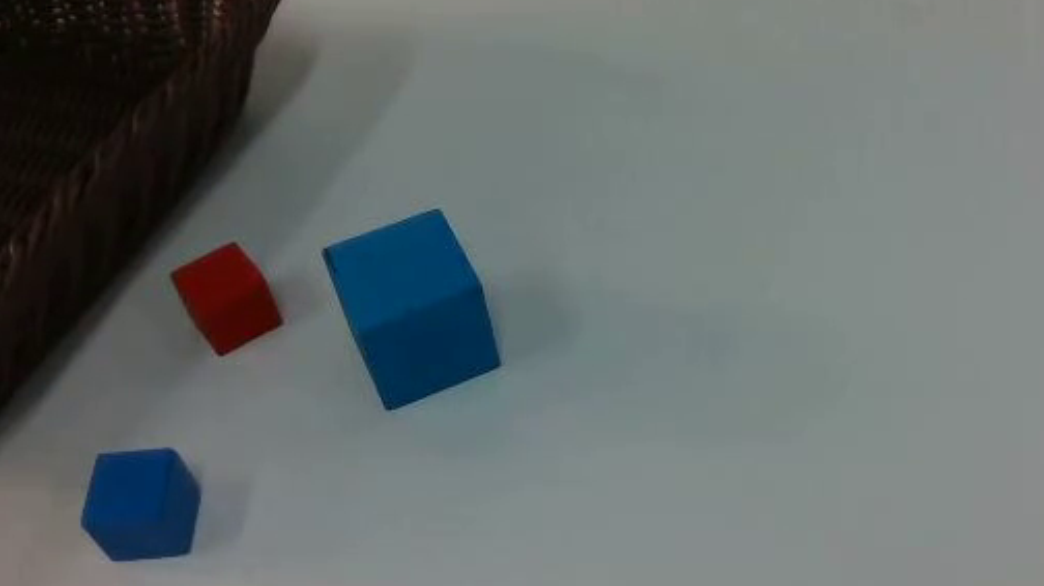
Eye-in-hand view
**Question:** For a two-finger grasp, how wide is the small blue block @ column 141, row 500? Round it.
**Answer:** Approximately 4 cm

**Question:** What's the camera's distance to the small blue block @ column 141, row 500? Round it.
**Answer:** Approximately 44 cm

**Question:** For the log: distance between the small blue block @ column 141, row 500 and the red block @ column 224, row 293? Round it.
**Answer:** Approximately 10 cm

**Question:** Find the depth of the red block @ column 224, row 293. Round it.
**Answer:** Approximately 51 cm

